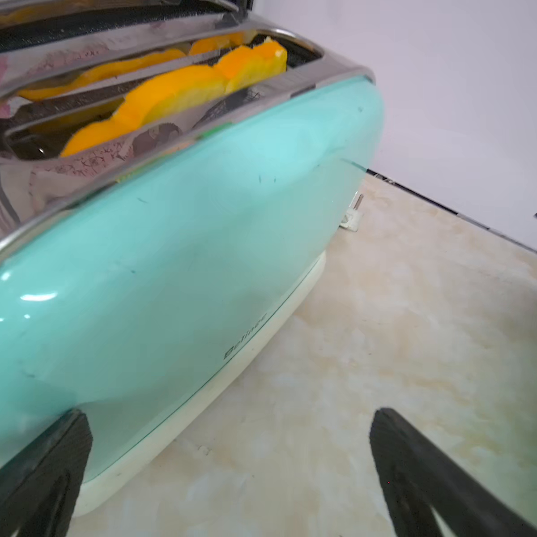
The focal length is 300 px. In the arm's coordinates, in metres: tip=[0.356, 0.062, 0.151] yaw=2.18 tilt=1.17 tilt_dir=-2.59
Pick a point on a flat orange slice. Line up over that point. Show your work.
Flat orange slice: pixel (173, 93)
Where the gripper would land: (196, 479)
Offset right in the picture ~ -0.027 m
Offset up in the picture ~ 0.089 m
Picture right, in the arm's axes = (cos(yaw), sin(yaw)) = (cos(2.18), sin(2.18)) = (-0.572, 0.820)
Picture up, in the arm's axes = (-sin(yaw), cos(yaw)) = (-0.820, -0.572)
Move = offset right * picture right + offset up * picture up = -0.027 * (-0.572, 0.820) + 0.089 * (-0.820, -0.572) = (-0.058, -0.073) m
Target = tip + move = (0.356, 0.062) + (-0.058, -0.073) = (0.298, -0.011) m
Distance to move = sqrt((-0.058)**2 + (-0.073)**2) = 0.093 m
Lined up to begin with (within 0.02 m)? 0.093 >= 0.02, so no
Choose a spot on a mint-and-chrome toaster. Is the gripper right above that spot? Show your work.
Mint-and-chrome toaster: pixel (141, 287)
Where the gripper would land: (196, 479)
Offset right in the picture ~ -0.029 m
Offset up in the picture ~ 0.029 m
Picture right, in the arm's axes = (cos(yaw), sin(yaw)) = (cos(2.18), sin(2.18)) = (-0.572, 0.820)
Picture up, in the arm's axes = (-sin(yaw), cos(yaw)) = (-0.820, -0.572)
Move = offset right * picture right + offset up * picture up = -0.029 * (-0.572, 0.820) + 0.029 * (-0.820, -0.572) = (-0.007, -0.040) m
Target = tip + move = (0.356, 0.062) + (-0.007, -0.040) = (0.349, 0.022) m
Distance to move = sqrt((-0.007)**2 + (-0.040)**2) = 0.041 m
Lined up (within 0.02 m)? 0.041 >= 0.02, so no
